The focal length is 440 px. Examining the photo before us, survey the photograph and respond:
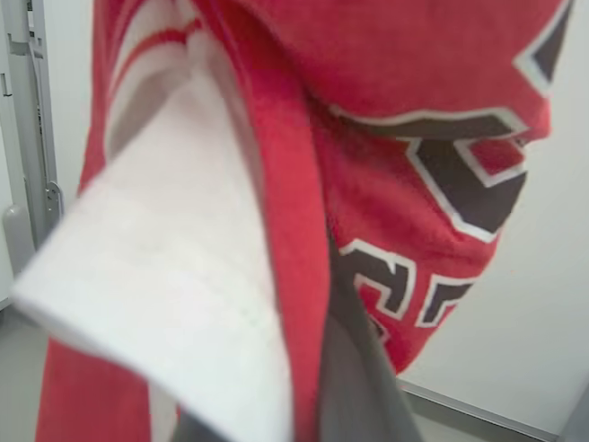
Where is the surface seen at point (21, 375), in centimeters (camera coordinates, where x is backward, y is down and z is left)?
(-71.7, 25.5, 44.9)

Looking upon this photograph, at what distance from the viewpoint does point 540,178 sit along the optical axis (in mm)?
542

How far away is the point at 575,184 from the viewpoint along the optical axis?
53.4 cm

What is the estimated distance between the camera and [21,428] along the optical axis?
64.1 centimetres

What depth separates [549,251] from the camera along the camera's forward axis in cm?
57.5

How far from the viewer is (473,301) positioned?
24.97 inches

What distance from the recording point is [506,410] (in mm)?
688

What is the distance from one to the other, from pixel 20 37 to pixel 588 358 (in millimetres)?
941

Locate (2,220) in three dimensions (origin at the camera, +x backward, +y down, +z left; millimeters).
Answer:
(-687, 0, 470)

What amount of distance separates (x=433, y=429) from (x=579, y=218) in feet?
1.357

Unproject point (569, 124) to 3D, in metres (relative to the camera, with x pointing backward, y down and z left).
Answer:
(-0.509, -0.112, -0.319)

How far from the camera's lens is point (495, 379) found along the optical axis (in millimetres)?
674

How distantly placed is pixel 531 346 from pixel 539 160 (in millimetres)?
269

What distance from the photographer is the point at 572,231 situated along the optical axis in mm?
556

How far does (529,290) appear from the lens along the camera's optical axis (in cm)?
60.4
